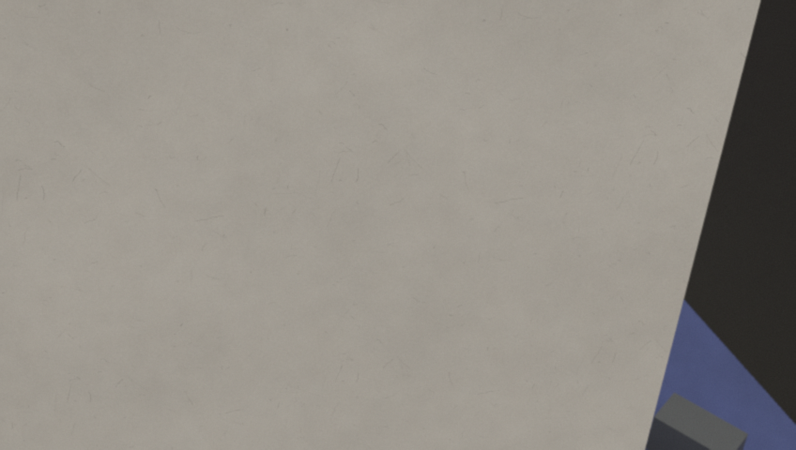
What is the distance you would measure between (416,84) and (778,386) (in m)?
1.272

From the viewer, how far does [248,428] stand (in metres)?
0.378

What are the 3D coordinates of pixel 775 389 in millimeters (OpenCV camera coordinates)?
(458, 200, 1470)

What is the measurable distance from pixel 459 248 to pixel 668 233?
6.0 cm

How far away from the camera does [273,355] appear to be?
357mm

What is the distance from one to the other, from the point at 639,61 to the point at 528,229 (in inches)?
2.32

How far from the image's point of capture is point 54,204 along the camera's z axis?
30.9 cm

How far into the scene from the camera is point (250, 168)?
308 millimetres

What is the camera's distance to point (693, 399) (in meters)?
0.900

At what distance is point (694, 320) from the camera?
96.1cm

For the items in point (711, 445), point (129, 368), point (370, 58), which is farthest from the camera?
point (711, 445)

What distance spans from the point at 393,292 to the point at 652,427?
1.800 ft

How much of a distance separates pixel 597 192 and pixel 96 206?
133 mm

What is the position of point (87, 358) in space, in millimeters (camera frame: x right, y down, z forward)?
(-89, 38, 348)

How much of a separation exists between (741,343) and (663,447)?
0.701 meters

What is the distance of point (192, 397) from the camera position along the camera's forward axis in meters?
0.365

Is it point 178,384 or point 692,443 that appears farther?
point 692,443

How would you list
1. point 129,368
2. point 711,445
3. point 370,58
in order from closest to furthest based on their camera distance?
point 370,58
point 129,368
point 711,445

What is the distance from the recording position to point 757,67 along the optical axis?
1333mm

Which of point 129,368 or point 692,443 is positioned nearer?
point 129,368

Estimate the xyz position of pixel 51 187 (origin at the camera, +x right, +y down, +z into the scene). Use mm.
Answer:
(-87, -9, 305)

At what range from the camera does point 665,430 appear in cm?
84.2
